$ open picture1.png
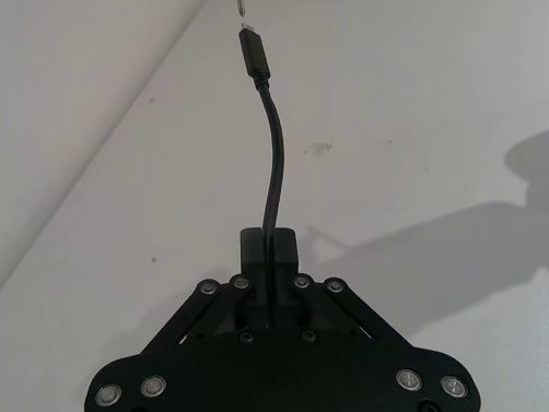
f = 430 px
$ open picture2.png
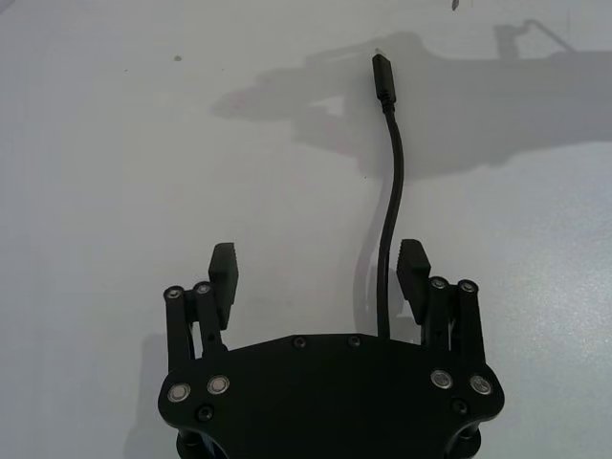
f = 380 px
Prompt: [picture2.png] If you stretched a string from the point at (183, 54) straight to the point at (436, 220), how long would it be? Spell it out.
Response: two hundred two millimetres

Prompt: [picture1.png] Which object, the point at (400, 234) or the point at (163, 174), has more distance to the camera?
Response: the point at (163, 174)

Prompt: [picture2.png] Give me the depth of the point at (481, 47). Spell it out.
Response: two hundred thirty-four millimetres

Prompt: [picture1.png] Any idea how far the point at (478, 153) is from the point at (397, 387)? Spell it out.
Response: three hundred millimetres

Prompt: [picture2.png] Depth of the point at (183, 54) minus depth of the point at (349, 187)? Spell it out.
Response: fifty-nine millimetres

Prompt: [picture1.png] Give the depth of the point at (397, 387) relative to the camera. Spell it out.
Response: one hundred one millimetres

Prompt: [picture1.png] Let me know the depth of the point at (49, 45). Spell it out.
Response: five hundred twenty-nine millimetres

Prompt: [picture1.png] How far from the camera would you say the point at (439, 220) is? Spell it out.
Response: three hundred twenty-four millimetres

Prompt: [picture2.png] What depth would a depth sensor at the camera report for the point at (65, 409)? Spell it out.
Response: one hundred sixty-five millimetres

